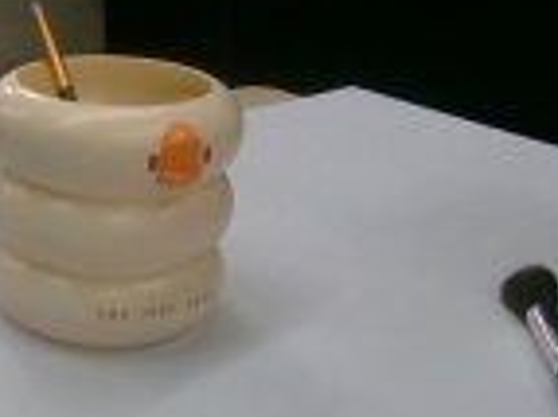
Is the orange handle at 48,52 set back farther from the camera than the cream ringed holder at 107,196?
Yes.
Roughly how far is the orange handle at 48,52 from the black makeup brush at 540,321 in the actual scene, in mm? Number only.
236
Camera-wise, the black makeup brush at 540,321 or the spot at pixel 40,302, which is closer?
spot at pixel 40,302
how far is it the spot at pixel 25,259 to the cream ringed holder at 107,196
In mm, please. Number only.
47
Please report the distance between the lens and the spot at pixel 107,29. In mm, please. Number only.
1499
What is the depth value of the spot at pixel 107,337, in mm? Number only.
321
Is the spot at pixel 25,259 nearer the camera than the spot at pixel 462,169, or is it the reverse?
spot at pixel 25,259
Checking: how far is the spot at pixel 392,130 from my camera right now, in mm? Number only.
655
